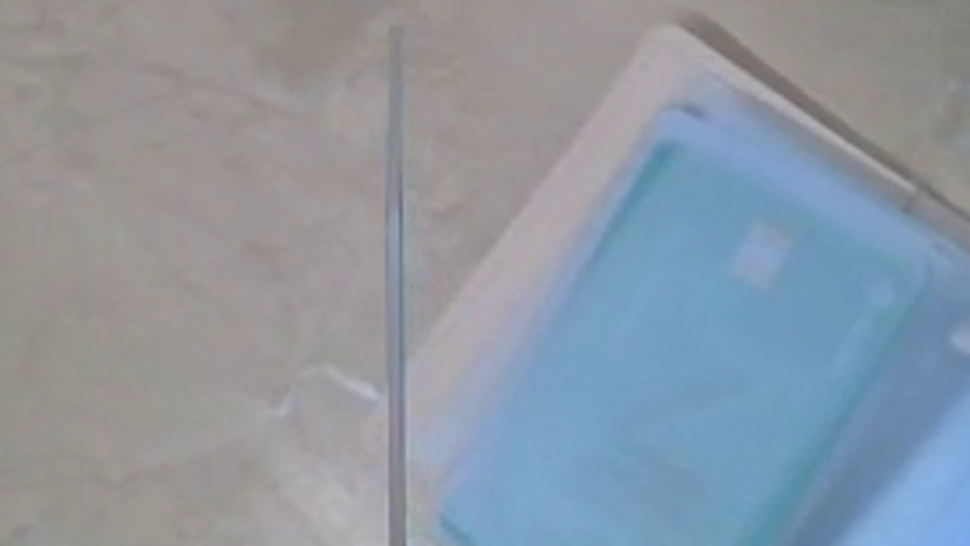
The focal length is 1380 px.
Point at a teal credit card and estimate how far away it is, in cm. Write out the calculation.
Location: (653, 439)
Edges: (539, 317), (809, 479)
Span in pixels = sqrt((809 - 539)^2 + (479 - 317)^2) = 315 px
Physical span: about 5.9 cm
Distance from the camera = focal length * physical span / span in pixels = 1380 * 5.9 / 315 = 25.8 cm
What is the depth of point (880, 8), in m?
0.255
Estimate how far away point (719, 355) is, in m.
0.248
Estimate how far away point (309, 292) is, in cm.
30.5
